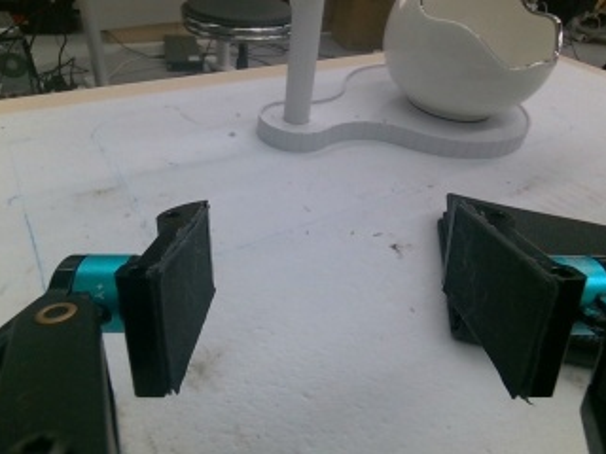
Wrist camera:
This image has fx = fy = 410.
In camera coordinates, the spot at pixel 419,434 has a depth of 0.5 feet.
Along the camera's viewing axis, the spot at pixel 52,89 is 5.4 feet out.
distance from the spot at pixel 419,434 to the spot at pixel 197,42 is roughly 7.9 feet
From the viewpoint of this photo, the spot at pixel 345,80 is 1.3 feet away.
